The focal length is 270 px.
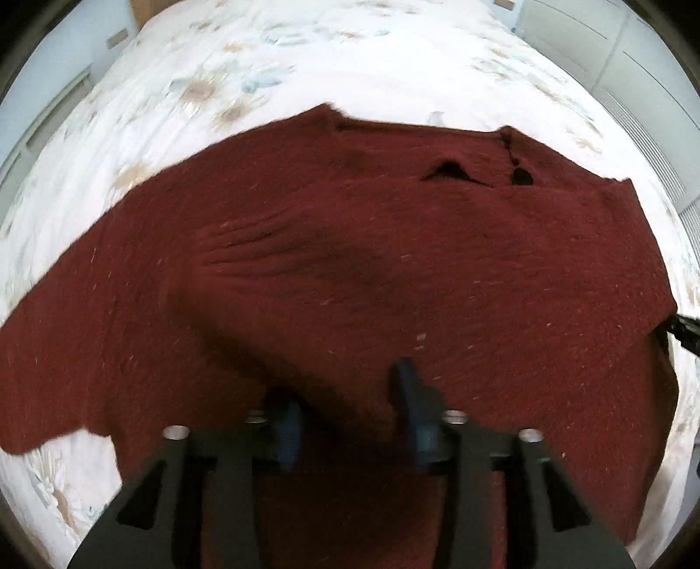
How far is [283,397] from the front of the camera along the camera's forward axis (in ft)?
0.285

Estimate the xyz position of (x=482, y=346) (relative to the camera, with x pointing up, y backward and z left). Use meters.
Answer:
(-0.023, -0.111, -0.060)

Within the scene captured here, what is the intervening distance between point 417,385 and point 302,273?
0.071 metres

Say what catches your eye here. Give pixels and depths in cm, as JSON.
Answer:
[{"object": "flowered bed", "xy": [306, 65], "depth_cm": 26.3}]

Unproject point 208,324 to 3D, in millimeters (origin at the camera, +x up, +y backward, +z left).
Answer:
(-13, -108, 64)

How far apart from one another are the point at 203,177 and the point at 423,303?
0.175m

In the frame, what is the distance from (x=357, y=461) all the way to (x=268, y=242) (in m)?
0.108

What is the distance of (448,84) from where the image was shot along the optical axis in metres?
0.261

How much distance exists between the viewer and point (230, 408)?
0.101m

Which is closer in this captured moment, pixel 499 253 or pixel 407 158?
pixel 499 253

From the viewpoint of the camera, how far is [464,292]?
0.388ft

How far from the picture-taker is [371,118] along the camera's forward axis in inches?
8.44

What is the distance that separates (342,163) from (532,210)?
0.135 m

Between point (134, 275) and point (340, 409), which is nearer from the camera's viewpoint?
point (340, 409)

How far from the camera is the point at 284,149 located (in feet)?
0.566

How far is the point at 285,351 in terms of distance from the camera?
3.91 inches

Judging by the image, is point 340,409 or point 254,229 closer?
point 340,409

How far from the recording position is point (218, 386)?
0.345ft
